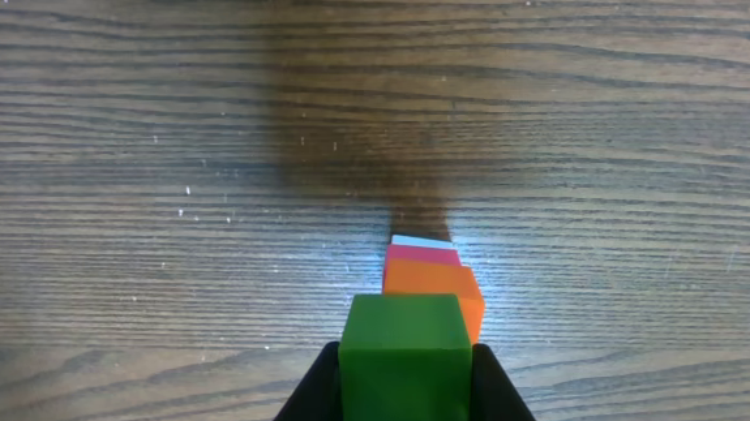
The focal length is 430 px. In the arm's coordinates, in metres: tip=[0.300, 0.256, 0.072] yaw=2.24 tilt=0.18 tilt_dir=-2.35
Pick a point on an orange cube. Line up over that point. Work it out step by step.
Orange cube: at (412, 276)
Going straight down, the gripper lands at: (405, 367)
Gap right in the image: about 0.001 m
Gap up in the image: about 0.007 m
Image right, in the arm's axes = (cos(yaw), sin(yaw)) = (cos(2.24), sin(2.24)) = (-0.620, 0.784)
Image up, in the arm's axes = (-sin(yaw), cos(yaw)) = (-0.784, -0.620)
Move = gap right * image right + gap up * image up = 0.001 * (-0.620, 0.784) + 0.007 * (-0.784, -0.620) = (-0.006, -0.004) m
Target = tip + move = (0.300, 0.256) + (-0.006, -0.004) = (0.294, 0.252) m
Distance to move = sqrt((-0.006)^2 + (-0.004)^2) = 0.007 m
Already lined up (within 0.02 m)? 0.007 < 0.02, so yes
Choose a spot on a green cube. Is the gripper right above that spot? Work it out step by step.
Green cube: at (407, 347)
Going straight down, the gripper lands at: (405, 367)
Gap right in the image: about 0.001 m
Gap up in the image: about 0.012 m
Image right, in the arm's axes = (cos(yaw), sin(yaw)) = (cos(2.24), sin(2.24)) = (-0.620, 0.784)
Image up, in the arm's axes = (-sin(yaw), cos(yaw)) = (-0.784, -0.620)
Move = gap right * image right + gap up * image up = 0.001 * (-0.620, 0.784) + 0.012 * (-0.784, -0.620) = (-0.010, -0.007) m
Target = tip + move = (0.300, 0.256) + (-0.010, -0.007) = (0.290, 0.249) m
Distance to move = sqrt((-0.010)^2 + (-0.007)^2) = 0.012 m
Lined up (within 0.02 m)? 0.012 < 0.02, so yes
